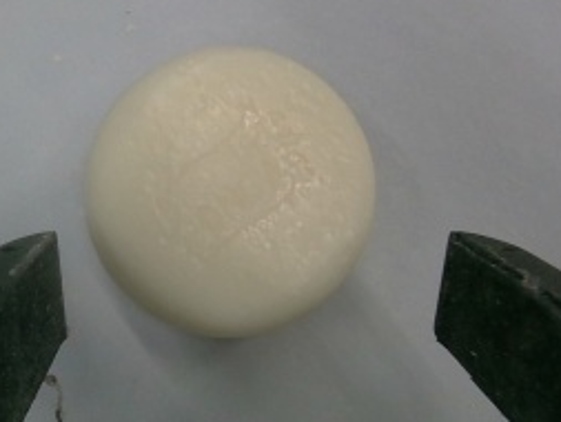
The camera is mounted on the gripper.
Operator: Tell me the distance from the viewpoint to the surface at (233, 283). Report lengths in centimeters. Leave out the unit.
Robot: 9.6
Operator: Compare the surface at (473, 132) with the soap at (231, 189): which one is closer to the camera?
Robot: soap at (231, 189)
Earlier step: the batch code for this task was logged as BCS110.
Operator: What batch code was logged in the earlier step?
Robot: BCS110
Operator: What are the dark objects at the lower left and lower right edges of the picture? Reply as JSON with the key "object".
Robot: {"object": "gripper fingers"}
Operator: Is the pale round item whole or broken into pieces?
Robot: Whole
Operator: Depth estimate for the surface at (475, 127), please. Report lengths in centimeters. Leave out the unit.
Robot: 14.2
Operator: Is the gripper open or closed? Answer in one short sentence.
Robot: The gripper is open.
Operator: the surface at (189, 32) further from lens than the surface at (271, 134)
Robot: Yes
